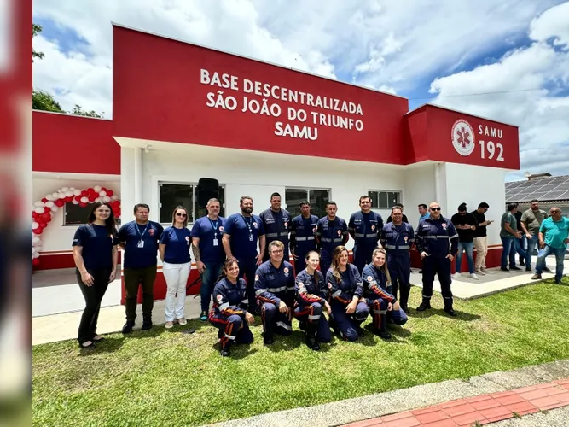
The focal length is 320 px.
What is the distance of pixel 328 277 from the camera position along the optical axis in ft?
13.7

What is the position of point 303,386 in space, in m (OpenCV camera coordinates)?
(0.19, 1.60, 2.95)

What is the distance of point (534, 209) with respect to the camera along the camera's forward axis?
7.42 meters

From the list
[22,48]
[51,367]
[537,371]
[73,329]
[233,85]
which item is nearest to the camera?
[22,48]

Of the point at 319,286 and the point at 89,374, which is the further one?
the point at 319,286

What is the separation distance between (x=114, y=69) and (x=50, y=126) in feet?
12.4

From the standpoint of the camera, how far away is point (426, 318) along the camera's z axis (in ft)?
15.2

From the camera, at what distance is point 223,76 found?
6.49m

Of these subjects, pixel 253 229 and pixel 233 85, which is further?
pixel 233 85

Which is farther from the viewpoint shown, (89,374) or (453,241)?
(453,241)

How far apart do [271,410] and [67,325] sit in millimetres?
3745

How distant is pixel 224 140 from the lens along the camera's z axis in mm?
6402

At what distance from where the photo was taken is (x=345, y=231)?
544 cm

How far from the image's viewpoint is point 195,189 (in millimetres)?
6763

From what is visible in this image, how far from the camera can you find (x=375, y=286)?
413 centimetres

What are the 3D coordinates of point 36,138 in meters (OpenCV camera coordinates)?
(-5.92, -1.81, 8.38)

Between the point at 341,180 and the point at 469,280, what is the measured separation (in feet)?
12.3

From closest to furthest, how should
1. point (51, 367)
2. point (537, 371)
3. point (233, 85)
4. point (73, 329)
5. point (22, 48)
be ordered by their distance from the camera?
point (22, 48), point (537, 371), point (51, 367), point (73, 329), point (233, 85)

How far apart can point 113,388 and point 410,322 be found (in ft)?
12.1

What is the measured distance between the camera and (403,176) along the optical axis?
8.94m

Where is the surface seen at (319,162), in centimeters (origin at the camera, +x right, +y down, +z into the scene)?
(90, -124, 765)

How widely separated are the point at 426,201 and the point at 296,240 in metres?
4.61

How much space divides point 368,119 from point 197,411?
23.3 feet
